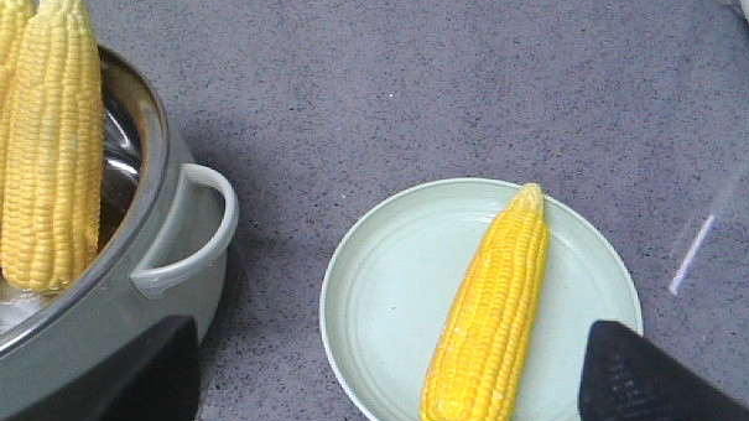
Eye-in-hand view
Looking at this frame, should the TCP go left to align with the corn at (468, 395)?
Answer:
No
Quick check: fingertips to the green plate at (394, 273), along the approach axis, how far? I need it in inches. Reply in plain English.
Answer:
The approach-axis offset between the TCP and the green plate at (394, 273) is 10.6 in.
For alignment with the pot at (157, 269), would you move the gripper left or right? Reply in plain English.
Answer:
From the hand's current position, the pot at (157, 269) is to the left.
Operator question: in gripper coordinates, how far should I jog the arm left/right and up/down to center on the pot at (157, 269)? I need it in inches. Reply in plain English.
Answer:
In the gripper's own frame, pointing the fingers straight at the pot at (157, 269) calls for a shift of 4.4 in left and 2.3 in down.
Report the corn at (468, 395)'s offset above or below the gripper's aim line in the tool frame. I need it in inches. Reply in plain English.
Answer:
The up/down offset of the corn at (468, 395) from the tool axis, in the end effector's frame, is 5.4 in down.
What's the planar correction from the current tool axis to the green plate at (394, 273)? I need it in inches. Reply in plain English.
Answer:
The alignment correction needed for the green plate at (394, 273) in gripper coordinates is 0.1 in left and 4.7 in down.
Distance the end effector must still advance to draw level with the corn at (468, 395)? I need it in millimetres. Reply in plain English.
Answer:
Along where the gripper points, the separation between its tips and the corn at (468, 395) is 165 mm.
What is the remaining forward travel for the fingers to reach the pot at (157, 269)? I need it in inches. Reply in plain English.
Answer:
The pot at (157, 269) lies ahead of the gripper tips, along the gripper axis, by 6.2 in.
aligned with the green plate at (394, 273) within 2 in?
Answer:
No
